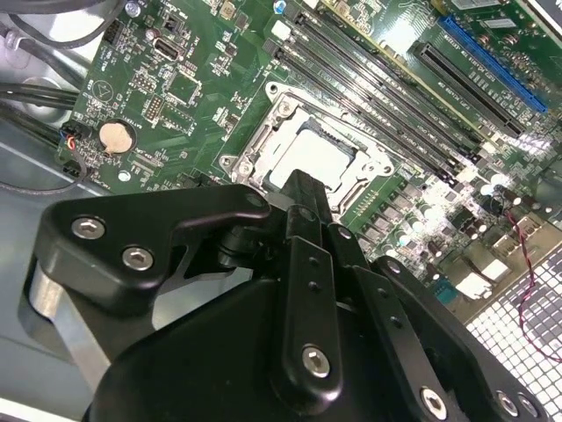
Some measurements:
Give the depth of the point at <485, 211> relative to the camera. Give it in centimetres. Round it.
About 26 cm.
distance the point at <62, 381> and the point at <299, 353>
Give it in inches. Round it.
Roughly 5 in in a straight line.
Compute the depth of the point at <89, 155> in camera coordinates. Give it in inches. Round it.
Looks like 9 in.
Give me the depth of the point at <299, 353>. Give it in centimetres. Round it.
I'd estimate 6 cm.
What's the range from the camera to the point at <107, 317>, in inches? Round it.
3 in or so.
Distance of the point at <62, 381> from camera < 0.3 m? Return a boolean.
true
